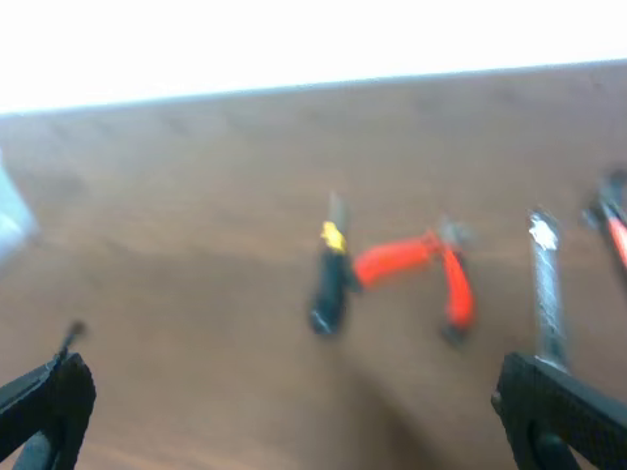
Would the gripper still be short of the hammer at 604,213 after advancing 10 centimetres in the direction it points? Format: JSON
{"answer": true}
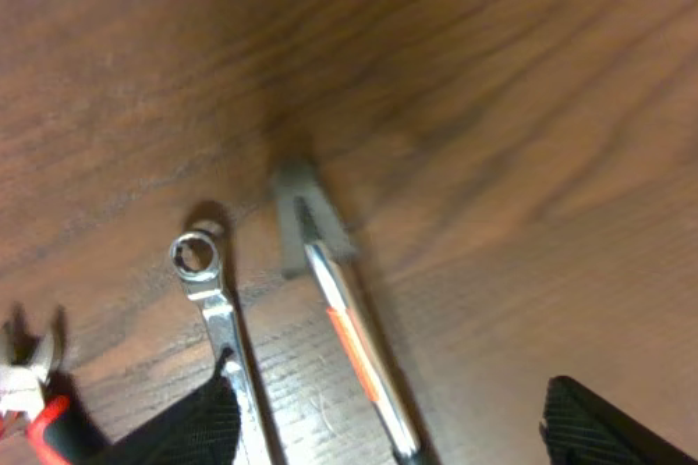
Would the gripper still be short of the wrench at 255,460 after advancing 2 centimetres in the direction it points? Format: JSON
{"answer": true}
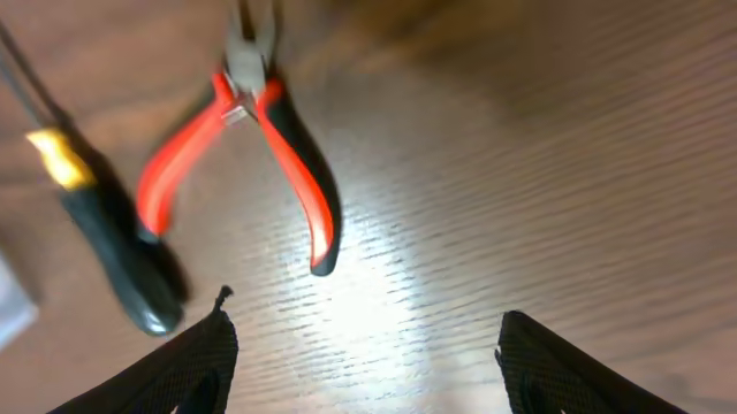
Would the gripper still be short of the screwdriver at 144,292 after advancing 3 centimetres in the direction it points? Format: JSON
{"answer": true}
